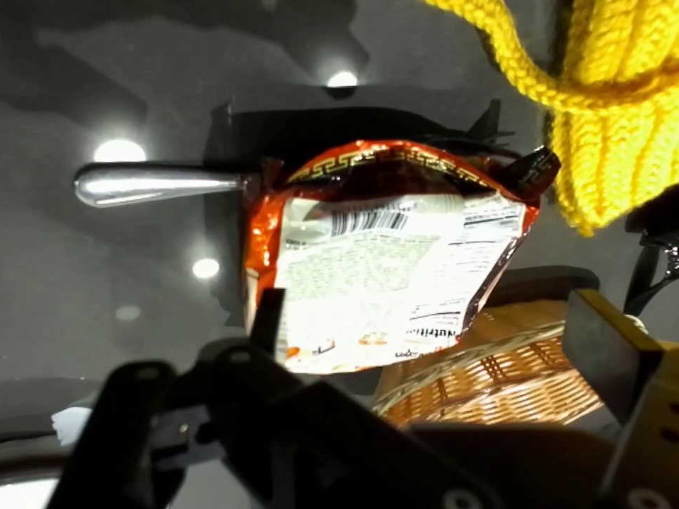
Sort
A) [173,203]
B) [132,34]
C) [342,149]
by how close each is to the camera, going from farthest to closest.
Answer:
1. [173,203]
2. [342,149]
3. [132,34]

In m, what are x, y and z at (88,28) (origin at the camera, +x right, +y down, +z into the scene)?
(-0.080, -0.072, 0.164)

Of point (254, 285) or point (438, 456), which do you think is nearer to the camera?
point (438, 456)

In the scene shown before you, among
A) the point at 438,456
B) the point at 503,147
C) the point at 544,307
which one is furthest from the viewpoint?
the point at 544,307

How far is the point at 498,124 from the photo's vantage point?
247 mm

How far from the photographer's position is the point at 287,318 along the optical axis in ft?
0.817

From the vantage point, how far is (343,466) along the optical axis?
3.12 inches

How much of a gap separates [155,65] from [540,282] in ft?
1.027

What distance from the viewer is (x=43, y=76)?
0.562ft

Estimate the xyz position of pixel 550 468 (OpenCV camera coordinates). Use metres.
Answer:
(0.035, 0.035, 0.086)

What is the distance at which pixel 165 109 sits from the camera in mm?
193

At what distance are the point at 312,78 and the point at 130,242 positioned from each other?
0.114 metres

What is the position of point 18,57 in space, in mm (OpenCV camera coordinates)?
(-102, -63, 165)

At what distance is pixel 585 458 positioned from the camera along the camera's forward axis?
8.9 cm

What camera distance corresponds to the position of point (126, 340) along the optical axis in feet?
0.980

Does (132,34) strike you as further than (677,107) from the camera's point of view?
No

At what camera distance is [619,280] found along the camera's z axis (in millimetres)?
419

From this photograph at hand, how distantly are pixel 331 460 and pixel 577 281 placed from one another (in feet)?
1.218

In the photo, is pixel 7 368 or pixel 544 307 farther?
pixel 544 307

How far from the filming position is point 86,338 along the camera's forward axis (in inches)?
11.28

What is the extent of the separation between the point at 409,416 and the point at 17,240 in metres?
0.243

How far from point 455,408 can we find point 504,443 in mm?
238

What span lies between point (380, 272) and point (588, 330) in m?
0.106
